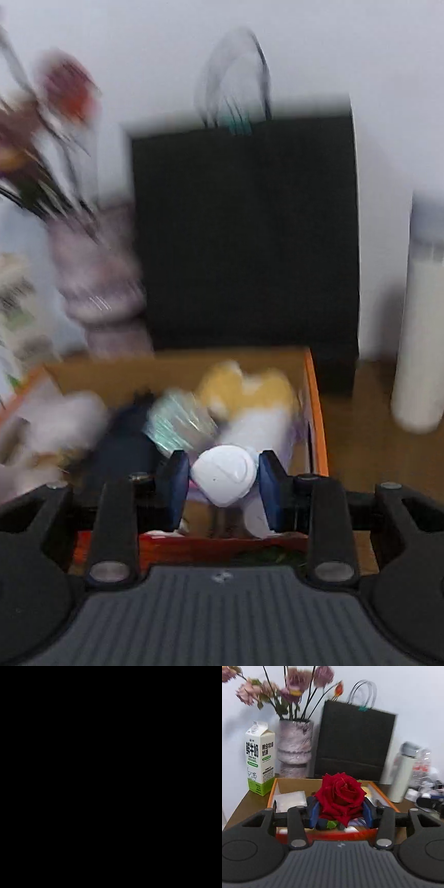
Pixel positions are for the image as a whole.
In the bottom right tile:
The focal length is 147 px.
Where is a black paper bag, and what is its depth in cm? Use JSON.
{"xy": [355, 742], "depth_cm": 49.3}
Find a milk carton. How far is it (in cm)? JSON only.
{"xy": [260, 758], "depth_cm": 37.2}
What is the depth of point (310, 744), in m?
0.498
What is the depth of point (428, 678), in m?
0.521
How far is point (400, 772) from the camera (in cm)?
50.2
